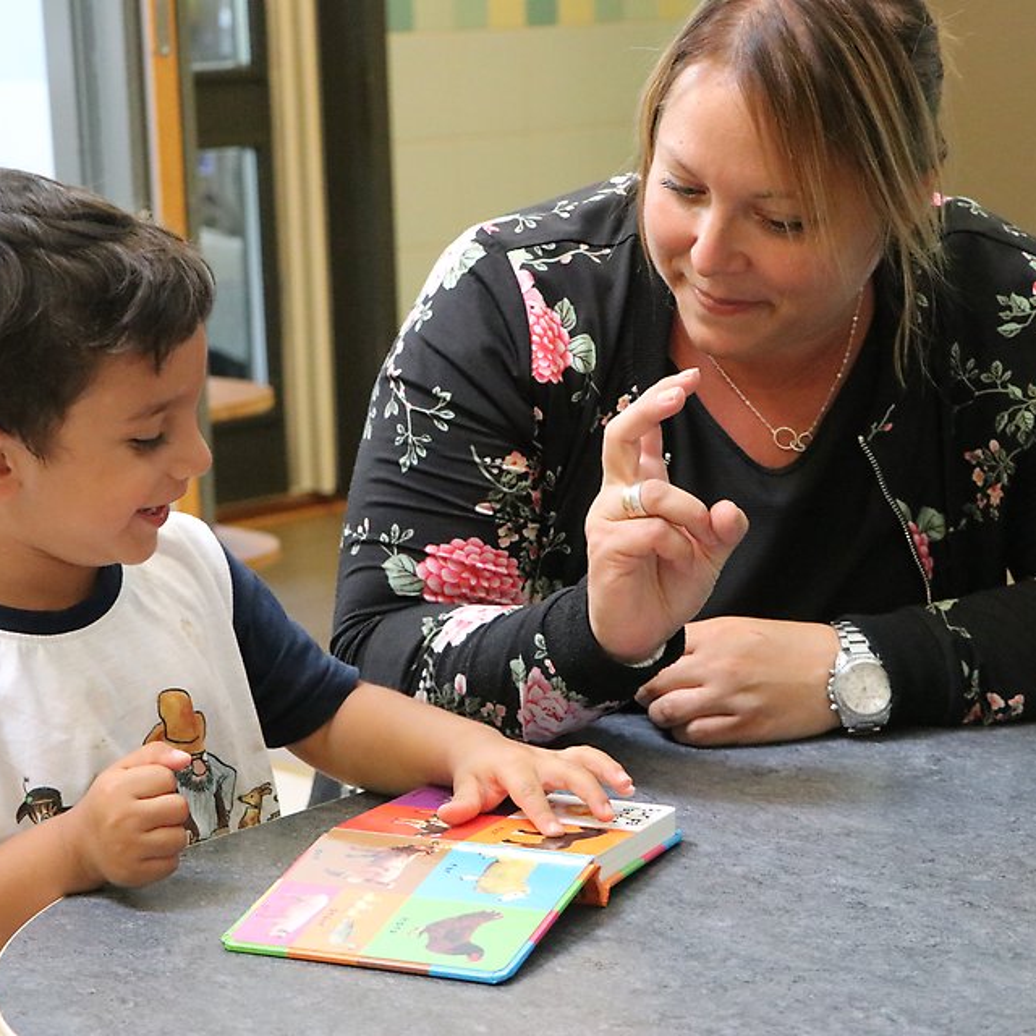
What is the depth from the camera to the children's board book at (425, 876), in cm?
104.8
